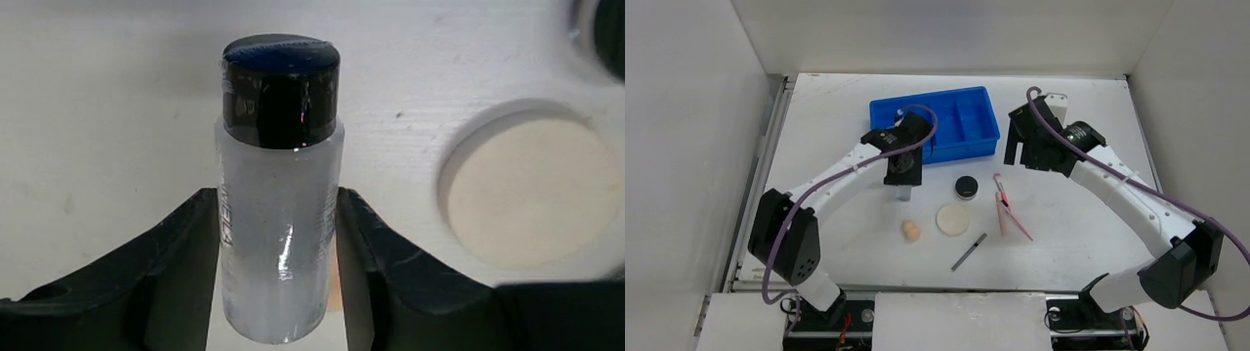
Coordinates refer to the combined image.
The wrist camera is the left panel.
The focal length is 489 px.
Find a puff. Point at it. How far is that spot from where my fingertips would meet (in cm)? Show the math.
Where the fingertips would meet: at (275, 198), depth ≈ 14.9 cm
Puff: at (532, 190), depth ≈ 25.4 cm
Forward = object depth - fingertip depth = 25.4 - 14.9 = 10.5 cm
Right of the fingertips ≈ 13.0 cm
Down from the fingertips ≈ 0.7 cm
Distance = sqrt(forward^2 + right^2 + down^2) = sqrt(10.5^2 + 13.0^2 + 0.7^2) = 16.7 cm
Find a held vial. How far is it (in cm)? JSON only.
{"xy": [281, 225], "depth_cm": 12.6}
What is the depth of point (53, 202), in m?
0.27
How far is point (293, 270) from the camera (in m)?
0.13
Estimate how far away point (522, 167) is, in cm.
24.8
